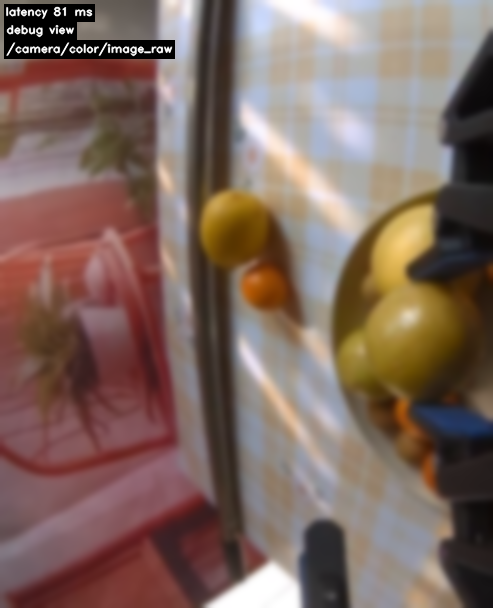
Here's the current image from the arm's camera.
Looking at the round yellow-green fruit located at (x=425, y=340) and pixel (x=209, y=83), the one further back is pixel (x=209, y=83).
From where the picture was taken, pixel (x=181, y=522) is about 27.3 in away.
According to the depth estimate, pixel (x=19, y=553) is 20.9 in from the camera.
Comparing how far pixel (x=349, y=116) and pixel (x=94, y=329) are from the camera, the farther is pixel (x=94, y=329).
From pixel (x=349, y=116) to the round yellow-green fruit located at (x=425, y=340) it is 7.8 in.
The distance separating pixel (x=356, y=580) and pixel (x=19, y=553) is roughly 21.4 in.
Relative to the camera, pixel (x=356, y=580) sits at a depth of 14.5 in.
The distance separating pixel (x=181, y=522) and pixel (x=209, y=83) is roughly 27.3 in.
